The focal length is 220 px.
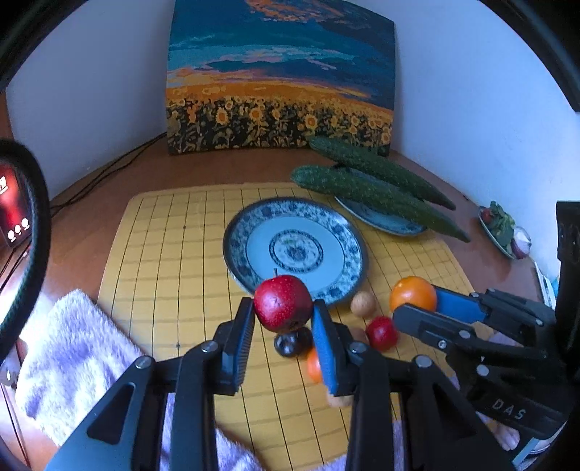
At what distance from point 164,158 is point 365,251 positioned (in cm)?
36.5

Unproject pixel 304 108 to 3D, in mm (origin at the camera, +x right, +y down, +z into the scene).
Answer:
(47, -269, 369)

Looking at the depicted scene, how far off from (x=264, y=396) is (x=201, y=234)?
0.569 ft

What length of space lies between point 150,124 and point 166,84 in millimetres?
104

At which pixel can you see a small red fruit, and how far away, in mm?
(381, 333), 155 mm

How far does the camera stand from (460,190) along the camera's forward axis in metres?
0.446

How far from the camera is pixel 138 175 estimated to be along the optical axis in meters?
0.303

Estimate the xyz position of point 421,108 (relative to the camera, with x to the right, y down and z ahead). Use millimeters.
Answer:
(360, -353, 398)

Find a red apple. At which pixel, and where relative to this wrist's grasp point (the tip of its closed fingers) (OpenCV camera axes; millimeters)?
(284, 303), offset (2, -8, -27)

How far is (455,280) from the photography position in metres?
0.235

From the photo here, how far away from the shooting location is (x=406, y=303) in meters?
0.116

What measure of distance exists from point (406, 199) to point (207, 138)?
34.1 cm

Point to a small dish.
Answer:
(496, 242)

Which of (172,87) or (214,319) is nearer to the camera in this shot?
(214,319)

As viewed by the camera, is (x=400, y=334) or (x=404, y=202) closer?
(x=400, y=334)

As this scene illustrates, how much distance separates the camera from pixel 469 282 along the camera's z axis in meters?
0.237

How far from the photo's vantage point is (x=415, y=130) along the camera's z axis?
44.6 cm

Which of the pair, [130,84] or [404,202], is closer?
[404,202]

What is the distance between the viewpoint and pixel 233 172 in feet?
1.074

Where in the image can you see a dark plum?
[290,342]

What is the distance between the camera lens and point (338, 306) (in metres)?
0.197

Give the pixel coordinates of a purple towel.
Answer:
(73, 347)

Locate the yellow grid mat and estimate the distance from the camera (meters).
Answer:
(163, 261), 0.203 meters
